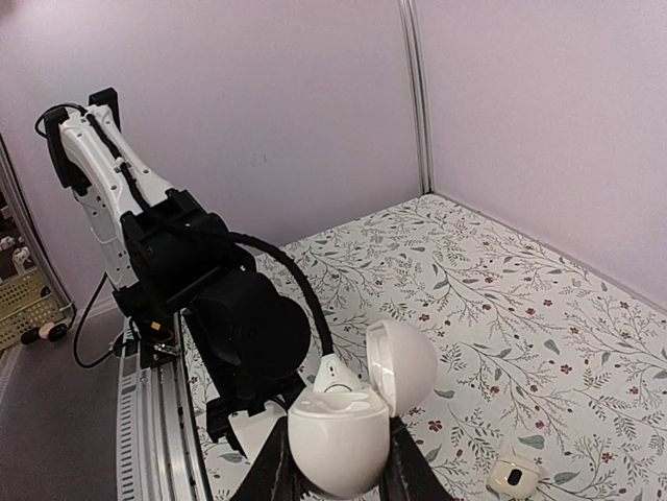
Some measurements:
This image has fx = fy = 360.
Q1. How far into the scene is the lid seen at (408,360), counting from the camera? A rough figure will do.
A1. 8cm

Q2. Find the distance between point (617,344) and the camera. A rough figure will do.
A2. 39cm

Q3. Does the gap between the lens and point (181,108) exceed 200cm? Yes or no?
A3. No

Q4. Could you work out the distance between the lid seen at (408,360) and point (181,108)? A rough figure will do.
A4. 76cm

